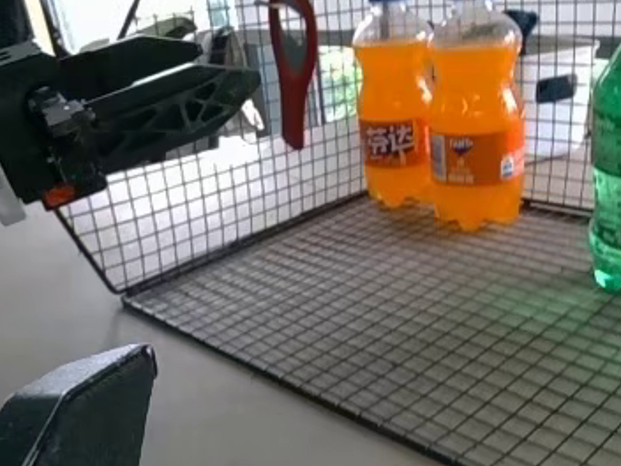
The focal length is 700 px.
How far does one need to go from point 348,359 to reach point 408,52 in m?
0.241

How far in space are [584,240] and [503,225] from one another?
0.179 ft

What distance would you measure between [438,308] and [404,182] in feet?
0.536

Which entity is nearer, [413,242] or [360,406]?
[360,406]

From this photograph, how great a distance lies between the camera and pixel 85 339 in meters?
0.382

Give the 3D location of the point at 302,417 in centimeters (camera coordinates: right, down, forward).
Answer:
(-0.3, 7.9, 29.3)

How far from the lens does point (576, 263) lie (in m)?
0.392

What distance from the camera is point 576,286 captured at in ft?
1.206

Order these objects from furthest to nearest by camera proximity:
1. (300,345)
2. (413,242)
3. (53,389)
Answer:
(413,242), (300,345), (53,389)

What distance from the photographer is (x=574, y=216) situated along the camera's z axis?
45.4 cm

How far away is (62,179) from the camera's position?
28.1cm

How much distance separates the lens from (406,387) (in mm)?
300

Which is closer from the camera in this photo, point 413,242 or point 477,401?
point 477,401

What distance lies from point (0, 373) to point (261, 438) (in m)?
0.161

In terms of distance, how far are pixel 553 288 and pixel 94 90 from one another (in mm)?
248

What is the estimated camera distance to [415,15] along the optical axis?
0.492 meters

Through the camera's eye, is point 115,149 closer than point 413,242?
Yes

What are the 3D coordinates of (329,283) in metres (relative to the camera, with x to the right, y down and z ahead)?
(0.011, 0.030, 0.409)

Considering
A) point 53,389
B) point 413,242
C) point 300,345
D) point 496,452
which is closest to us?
point 53,389

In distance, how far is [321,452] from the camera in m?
0.270

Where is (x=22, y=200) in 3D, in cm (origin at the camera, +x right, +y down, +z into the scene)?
(-11.4, -1.3, 28.1)

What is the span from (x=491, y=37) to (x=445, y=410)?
0.236 meters

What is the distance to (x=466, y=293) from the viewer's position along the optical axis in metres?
0.374
